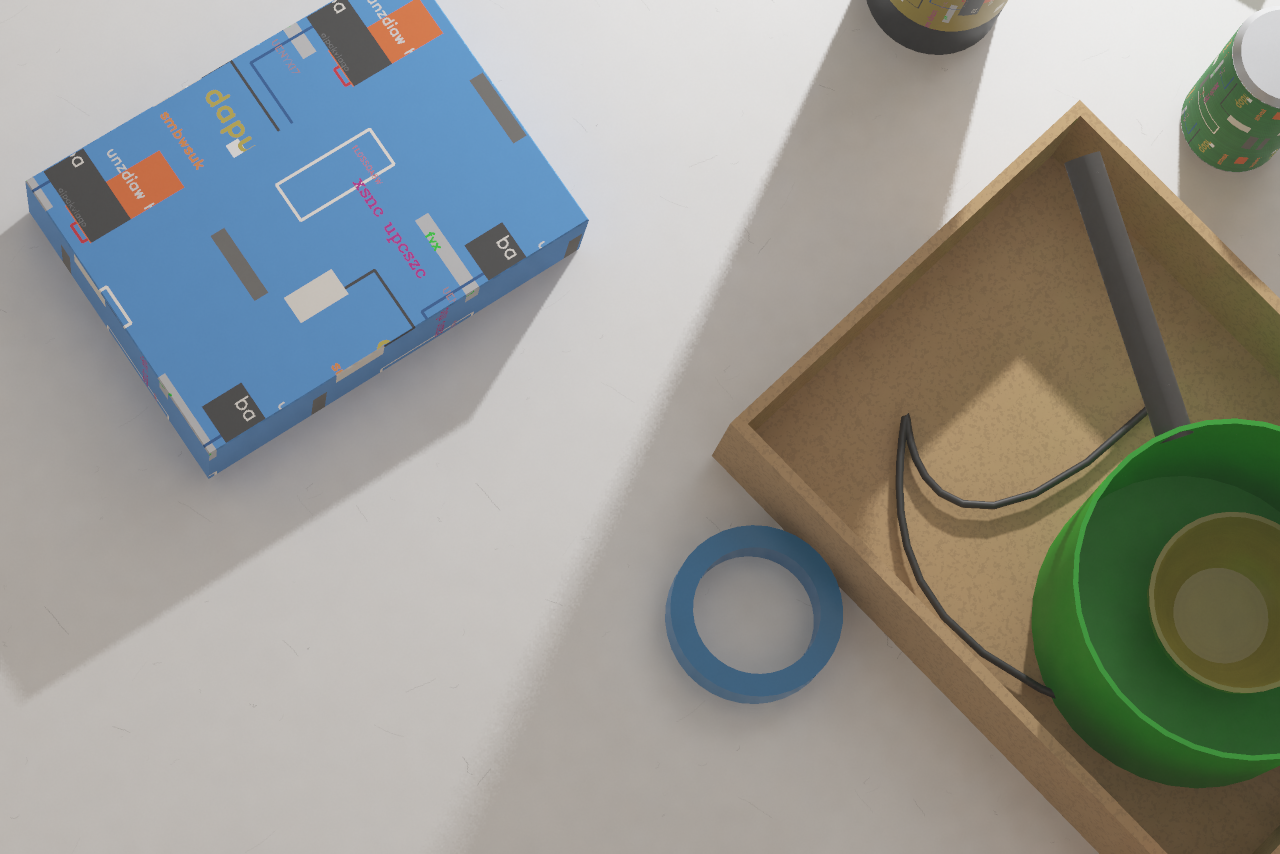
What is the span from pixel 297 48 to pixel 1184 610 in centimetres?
62.8

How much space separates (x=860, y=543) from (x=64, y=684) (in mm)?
466

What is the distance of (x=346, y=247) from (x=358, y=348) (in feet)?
0.203

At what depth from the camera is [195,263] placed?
2.045 metres

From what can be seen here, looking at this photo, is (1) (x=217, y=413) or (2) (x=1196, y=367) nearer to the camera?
(1) (x=217, y=413)

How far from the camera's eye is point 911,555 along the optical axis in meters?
2.101

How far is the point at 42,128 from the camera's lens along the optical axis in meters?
2.115

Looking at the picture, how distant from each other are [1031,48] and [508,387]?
40.2cm

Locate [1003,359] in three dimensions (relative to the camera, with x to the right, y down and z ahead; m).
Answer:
(0.222, -0.041, 2.150)

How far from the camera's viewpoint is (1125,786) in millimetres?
2090

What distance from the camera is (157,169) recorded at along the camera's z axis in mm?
2057

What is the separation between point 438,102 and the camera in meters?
2.090

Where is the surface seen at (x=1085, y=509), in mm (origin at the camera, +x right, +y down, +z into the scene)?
(256, 47, 2023)

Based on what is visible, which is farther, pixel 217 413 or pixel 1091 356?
pixel 1091 356

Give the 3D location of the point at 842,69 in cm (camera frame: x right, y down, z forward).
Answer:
(12.6, -22.2, 219.0)

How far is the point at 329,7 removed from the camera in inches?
82.56

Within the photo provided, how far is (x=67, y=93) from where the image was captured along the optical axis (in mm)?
2123

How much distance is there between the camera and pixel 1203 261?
6.993 ft

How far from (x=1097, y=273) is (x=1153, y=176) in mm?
84

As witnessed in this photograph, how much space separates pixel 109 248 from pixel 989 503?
1.785 ft
